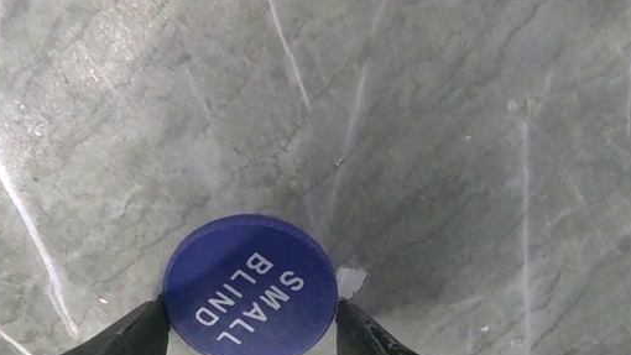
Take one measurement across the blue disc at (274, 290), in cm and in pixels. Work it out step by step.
True span ~ 4.7 cm
Edges: (162, 290), (338, 290)
Span in the image = 338 - 162 = 176 px
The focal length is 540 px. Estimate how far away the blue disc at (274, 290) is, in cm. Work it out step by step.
Depth = focal length * true span / span in the image = 540 * 4.7 / 176 = 14.4 cm
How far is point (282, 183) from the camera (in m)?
0.13
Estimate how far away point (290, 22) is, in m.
0.12
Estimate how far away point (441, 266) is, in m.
0.14
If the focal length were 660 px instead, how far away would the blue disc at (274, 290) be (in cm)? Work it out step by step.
Depth = focal length * true span / span in the image = 660 * 4.7 / 176 = 17.6 cm
